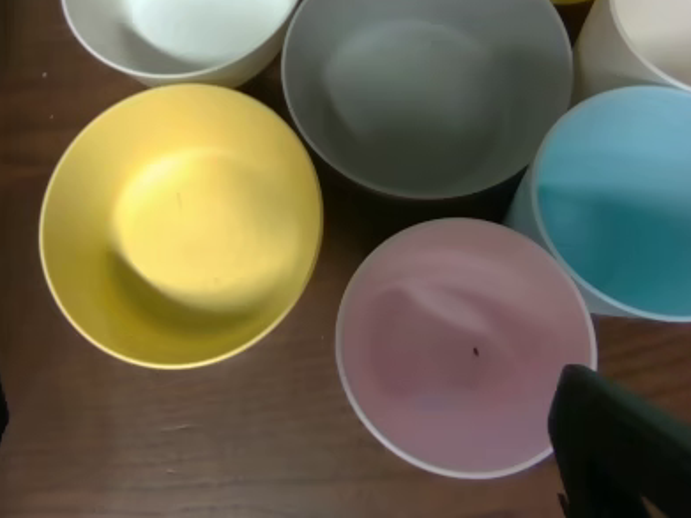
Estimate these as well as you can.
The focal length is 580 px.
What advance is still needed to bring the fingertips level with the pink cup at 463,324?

~13.2 cm

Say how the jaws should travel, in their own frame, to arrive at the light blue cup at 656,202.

right 15.6 cm, down 2.6 cm and forward 13.8 cm

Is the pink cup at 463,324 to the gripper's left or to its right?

right

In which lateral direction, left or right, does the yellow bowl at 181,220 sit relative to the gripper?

left

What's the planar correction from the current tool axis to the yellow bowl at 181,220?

left 4.4 cm and down 5.5 cm

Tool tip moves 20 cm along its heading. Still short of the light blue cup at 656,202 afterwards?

no

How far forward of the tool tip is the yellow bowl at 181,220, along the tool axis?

~17.7 cm

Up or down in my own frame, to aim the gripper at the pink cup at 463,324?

down

